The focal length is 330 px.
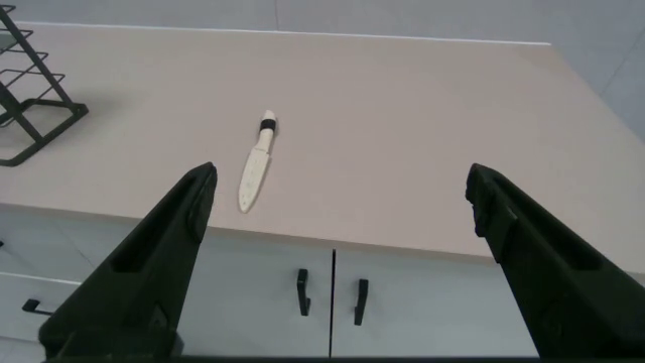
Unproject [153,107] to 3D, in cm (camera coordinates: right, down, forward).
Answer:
(-27.2, -12.5, 53.2)

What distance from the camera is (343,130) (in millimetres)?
481

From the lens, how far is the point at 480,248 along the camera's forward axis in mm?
350

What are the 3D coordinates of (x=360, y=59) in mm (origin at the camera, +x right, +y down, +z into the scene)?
(77, -237, 626)

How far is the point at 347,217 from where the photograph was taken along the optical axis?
1.240 feet

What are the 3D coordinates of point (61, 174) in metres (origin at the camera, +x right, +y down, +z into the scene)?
(-0.344, -0.012, 0.432)

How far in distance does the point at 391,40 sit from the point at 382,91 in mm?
201

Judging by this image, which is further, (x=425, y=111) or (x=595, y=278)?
(x=425, y=111)

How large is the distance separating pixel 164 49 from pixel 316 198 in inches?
20.43

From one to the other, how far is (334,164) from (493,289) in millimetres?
254

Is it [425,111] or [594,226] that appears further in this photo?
[425,111]

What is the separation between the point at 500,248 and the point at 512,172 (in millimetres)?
377

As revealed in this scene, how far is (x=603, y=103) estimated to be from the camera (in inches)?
21.14

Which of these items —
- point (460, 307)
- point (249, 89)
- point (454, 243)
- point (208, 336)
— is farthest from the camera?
point (208, 336)

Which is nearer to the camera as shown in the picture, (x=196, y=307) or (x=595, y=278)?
(x=595, y=278)

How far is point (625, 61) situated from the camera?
752 mm

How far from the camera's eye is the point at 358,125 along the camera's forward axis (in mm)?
490

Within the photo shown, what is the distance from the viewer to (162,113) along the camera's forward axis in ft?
1.706

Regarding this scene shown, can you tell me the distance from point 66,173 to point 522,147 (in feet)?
2.053

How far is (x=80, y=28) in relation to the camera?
2.547 feet

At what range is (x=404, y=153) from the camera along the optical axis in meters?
0.448

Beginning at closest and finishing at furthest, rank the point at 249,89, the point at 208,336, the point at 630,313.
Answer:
the point at 630,313 → the point at 249,89 → the point at 208,336

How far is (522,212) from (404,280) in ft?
1.174
